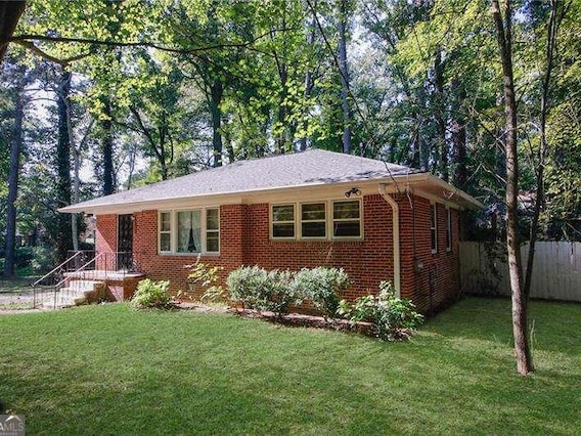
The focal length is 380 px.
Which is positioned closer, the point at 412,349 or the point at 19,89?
the point at 412,349

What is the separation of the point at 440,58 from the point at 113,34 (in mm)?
13573

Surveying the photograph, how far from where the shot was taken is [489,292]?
12.4 m

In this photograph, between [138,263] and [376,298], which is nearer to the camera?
[376,298]

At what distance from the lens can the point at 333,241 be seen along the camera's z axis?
8.77 metres

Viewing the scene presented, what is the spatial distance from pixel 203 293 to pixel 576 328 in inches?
351

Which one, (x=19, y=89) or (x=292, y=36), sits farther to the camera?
(x=19, y=89)

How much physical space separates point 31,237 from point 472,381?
40005mm

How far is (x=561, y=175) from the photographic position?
10495 mm

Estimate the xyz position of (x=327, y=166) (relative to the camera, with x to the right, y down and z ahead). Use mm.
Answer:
(975, -1351, 9826)

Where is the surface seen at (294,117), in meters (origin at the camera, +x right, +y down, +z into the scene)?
(0.07, -2.06, 7.69)

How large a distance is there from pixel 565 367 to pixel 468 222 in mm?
10359

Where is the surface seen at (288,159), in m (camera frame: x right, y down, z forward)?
(-0.05, -1.92, 12.27)

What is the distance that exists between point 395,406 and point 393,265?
410 cm

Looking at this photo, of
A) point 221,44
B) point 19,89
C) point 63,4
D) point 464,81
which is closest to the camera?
point 221,44

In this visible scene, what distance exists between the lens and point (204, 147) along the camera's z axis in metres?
29.4

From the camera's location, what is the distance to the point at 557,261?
11318 mm

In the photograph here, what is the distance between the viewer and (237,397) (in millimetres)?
4434

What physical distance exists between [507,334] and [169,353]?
20.7 ft

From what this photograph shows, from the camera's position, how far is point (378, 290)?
8222 mm

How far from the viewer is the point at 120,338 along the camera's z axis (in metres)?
7.12

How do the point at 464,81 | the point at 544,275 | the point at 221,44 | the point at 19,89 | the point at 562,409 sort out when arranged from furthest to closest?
the point at 19,89 → the point at 464,81 → the point at 544,275 → the point at 221,44 → the point at 562,409

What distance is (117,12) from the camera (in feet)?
23.4
